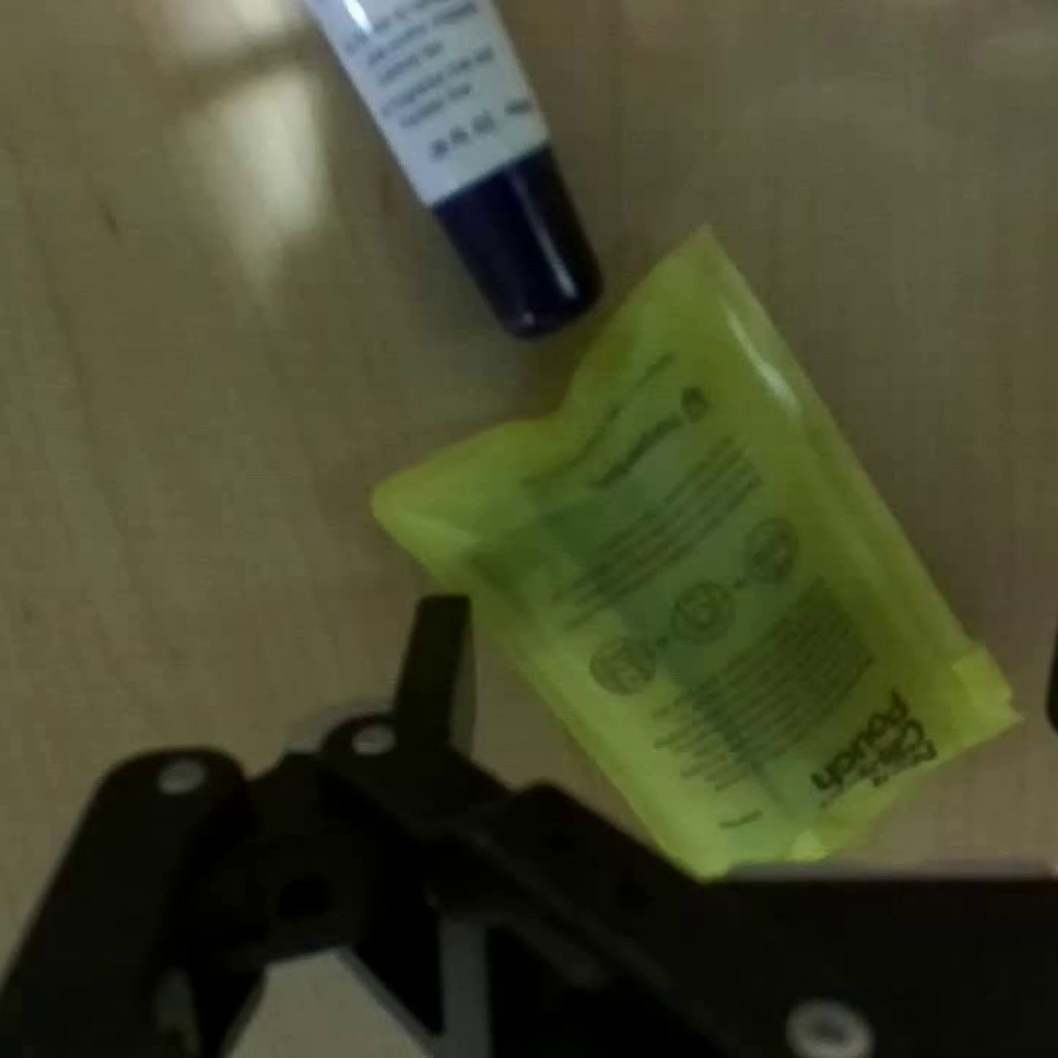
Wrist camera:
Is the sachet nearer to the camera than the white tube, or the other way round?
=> The white tube.
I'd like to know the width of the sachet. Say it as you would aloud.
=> Eight centimetres.
